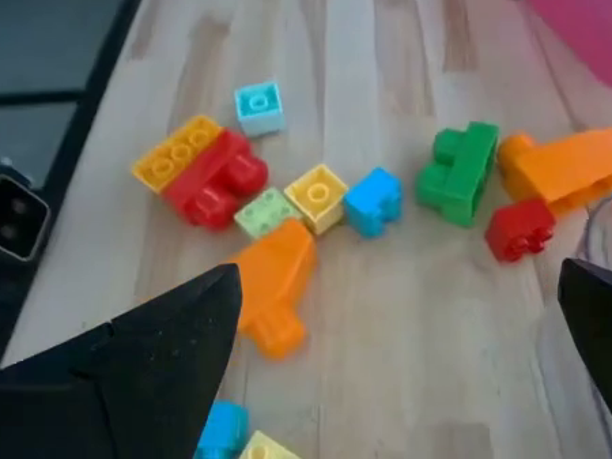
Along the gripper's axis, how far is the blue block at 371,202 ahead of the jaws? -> About 15 centimeters.
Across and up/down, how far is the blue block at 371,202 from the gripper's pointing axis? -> Left by 1 centimeter, down by 3 centimeters.
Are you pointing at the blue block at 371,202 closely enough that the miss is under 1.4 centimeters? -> No.
